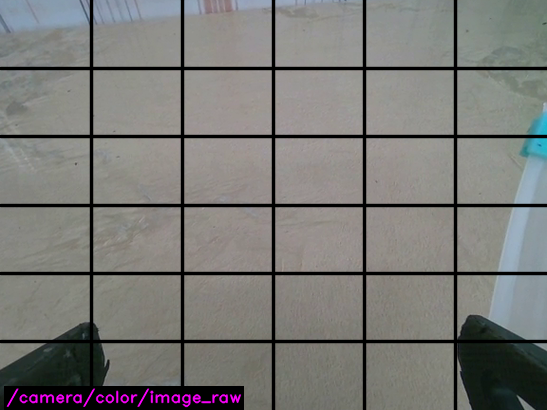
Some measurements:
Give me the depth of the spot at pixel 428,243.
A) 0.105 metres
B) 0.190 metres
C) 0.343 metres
B) 0.190 metres
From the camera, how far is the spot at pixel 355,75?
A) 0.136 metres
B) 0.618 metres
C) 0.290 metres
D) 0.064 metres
C) 0.290 metres
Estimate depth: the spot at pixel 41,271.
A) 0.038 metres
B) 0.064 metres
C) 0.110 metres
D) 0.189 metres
D) 0.189 metres
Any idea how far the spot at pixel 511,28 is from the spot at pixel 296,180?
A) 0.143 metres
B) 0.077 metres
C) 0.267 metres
C) 0.267 metres
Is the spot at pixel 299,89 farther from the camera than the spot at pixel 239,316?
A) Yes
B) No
A) Yes
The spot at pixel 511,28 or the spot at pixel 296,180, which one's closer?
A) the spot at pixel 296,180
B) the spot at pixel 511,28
A) the spot at pixel 296,180
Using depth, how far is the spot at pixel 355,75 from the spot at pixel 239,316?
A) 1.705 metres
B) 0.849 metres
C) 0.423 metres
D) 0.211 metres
D) 0.211 metres
